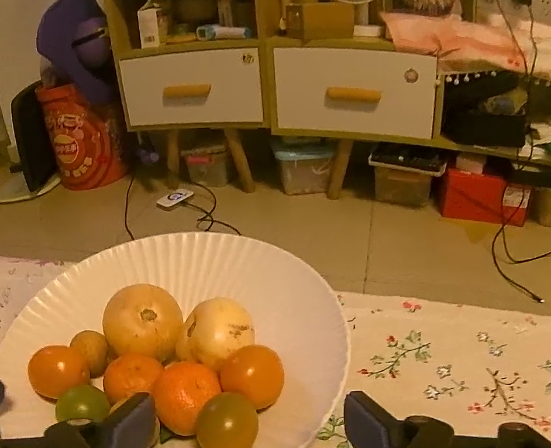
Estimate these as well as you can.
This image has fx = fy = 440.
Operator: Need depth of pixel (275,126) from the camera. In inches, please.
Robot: 40.3 inches.
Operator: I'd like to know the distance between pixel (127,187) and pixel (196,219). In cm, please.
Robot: Around 32.9 centimeters.
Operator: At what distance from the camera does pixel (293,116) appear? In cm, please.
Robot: 100.0 centimeters, roughly.
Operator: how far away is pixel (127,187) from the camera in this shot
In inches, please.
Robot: Approximately 49.3 inches.
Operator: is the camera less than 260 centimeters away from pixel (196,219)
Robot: yes
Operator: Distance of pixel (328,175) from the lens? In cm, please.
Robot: Its depth is about 111.3 centimeters.
